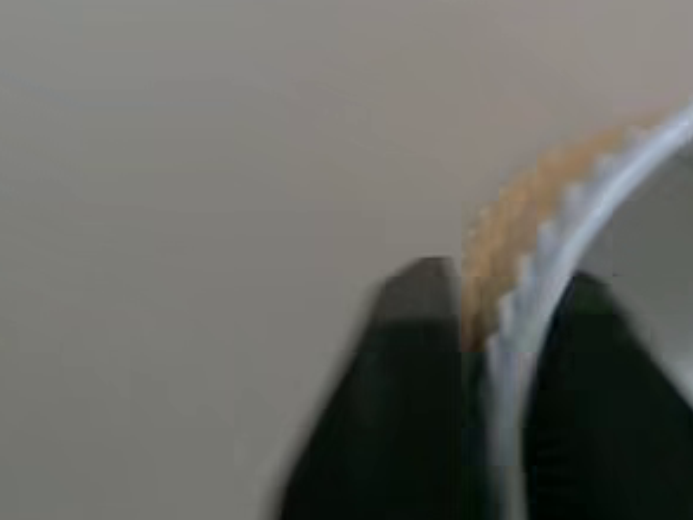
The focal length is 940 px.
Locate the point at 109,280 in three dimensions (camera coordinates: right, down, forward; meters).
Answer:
(-0.039, 0.003, 0.159)

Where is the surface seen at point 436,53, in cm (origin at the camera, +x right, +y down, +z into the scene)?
(1.6, -3.6, 15.9)

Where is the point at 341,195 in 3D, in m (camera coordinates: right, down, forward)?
(-0.001, -0.011, 0.160)

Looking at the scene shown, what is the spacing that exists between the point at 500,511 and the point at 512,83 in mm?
105

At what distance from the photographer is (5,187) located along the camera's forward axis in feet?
0.513

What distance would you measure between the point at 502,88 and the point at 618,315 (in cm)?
9.5

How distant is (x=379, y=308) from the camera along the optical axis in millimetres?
74

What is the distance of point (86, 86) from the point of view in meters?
0.155

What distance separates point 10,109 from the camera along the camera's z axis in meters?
0.155

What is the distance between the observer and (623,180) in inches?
3.00

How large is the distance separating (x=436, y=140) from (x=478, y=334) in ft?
0.289

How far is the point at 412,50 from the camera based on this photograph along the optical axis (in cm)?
15.8

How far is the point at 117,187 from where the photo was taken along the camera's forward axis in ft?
0.517

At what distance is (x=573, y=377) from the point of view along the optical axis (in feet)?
0.218

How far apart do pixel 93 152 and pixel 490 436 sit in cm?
10.6

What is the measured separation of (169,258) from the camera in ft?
0.523
